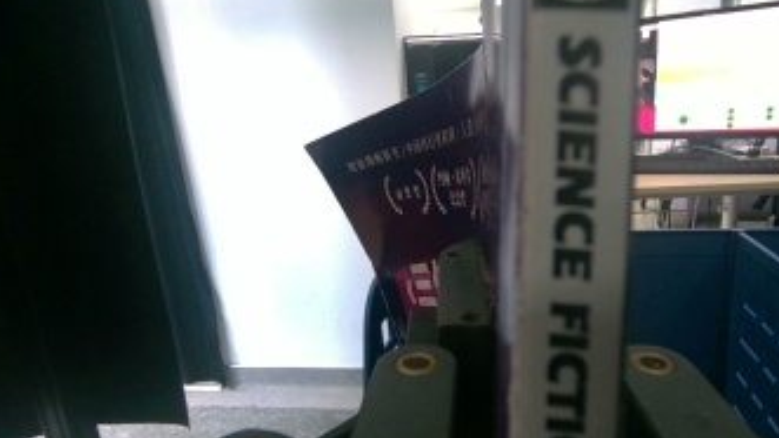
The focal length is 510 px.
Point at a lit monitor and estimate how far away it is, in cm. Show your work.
Pixel: (740, 64)
Edge pixels: (737, 8), (737, 135)
Size in pixels = 135 − 8 = 127 px
True size ≈ 35.1 cm
Depth = focal length × true size ÷ size in pixels = 510 × 35.1 ÷ 127 = 141.0 cm
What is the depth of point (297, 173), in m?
1.705
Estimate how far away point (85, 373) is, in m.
1.326
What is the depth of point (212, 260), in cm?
180.6
